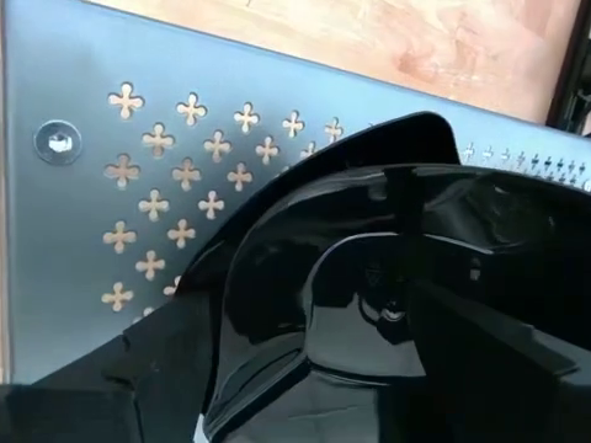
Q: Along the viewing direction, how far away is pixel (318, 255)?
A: Approximately 10.4 cm
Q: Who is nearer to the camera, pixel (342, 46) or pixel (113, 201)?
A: Pixel (113, 201)
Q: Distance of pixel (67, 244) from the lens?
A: Approximately 8.8 cm
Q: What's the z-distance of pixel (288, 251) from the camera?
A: Approximately 10.1 cm
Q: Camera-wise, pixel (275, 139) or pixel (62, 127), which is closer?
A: Pixel (62, 127)
